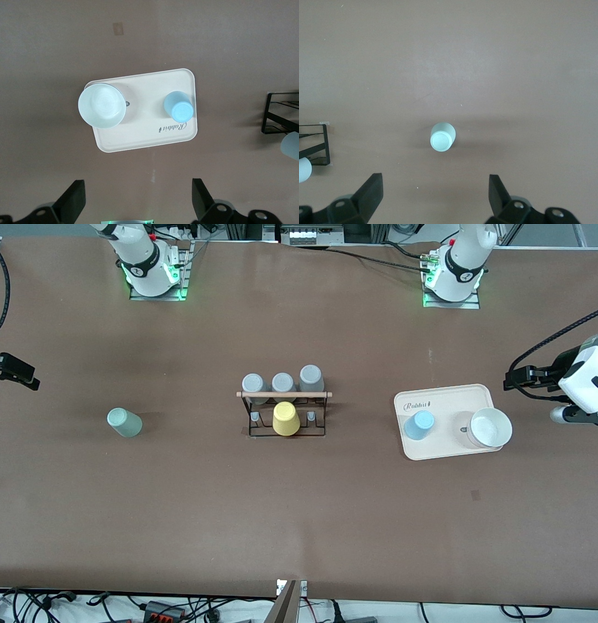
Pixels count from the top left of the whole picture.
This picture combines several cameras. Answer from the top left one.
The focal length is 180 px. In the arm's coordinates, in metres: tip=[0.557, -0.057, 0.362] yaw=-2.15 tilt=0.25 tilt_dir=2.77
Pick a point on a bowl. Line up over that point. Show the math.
Bowl: pixel (102, 106)
Spot straight below the gripper: (140, 92)
Gap right in the image ≈ -0.106 m
Gap up in the image ≈ -0.029 m
Image right, in the arm's axes = (cos(yaw), sin(yaw)) = (cos(-2.15), sin(-2.15)) = (-0.547, -0.837)
Image up, in the arm's axes = (-sin(yaw), cos(yaw)) = (0.837, -0.547)
Move = gap right * image right + gap up * image up = -0.106 * (-0.547, -0.837) + (-0.029) * (0.837, -0.547) = (0.034, 0.105) m
New position = tip + move = (0.557, -0.057) + (0.034, 0.105) = (0.591, 0.048) m
Length of the move = sqrt(0.034^2 + 0.105^2) = 0.110 m
Lined up to begin with (within 0.02 m)? 0.110 >= 0.02, so no
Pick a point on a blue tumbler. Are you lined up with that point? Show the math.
Blue tumbler: pixel (179, 107)
Spot straight below the gripper: (140, 92)
Gap right in the image ≈ 0.094 m
Gap up in the image ≈ -0.018 m
Image right, in the arm's axes = (cos(yaw), sin(yaw)) = (cos(-2.15), sin(-2.15)) = (-0.547, -0.837)
Image up, in the arm's axes = (-sin(yaw), cos(yaw)) = (0.837, -0.547)
Move = gap right * image right + gap up * image up = 0.094 * (-0.547, -0.837) + (-0.018) * (0.837, -0.547) = (-0.066, -0.069) m
New position = tip + move = (0.557, -0.057) + (-0.066, -0.069) = (0.491, -0.126) m
Length of the move = sqrt((-0.066)^2 + (-0.069)^2) = 0.095 m
Lined up (within 0.02 m)? 0.095 >= 0.02, so no
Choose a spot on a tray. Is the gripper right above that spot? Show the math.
Tray: pixel (140, 140)
Spot straight below the gripper: (140, 92)
Gap right in the image ≈ -0.004 m
Gap up in the image ≈ -0.149 m
Image right, in the arm's axes = (cos(yaw), sin(yaw)) = (cos(-2.15), sin(-2.15)) = (-0.547, -0.837)
Image up, in the arm's axes = (-sin(yaw), cos(yaw)) = (0.837, -0.547)
Move = gap right * image right + gap up * image up = -0.004 * (-0.547, -0.837) + (-0.149) * (0.837, -0.547) = (-0.123, 0.085) m
New position = tip + move = (0.557, -0.057) + (-0.123, 0.085) = (0.434, 0.028) m
Length of the move = sqrt((-0.123)^2 + 0.085^2) = 0.150 m
Lined up (within 0.02 m)? 0.150 >= 0.02, so no
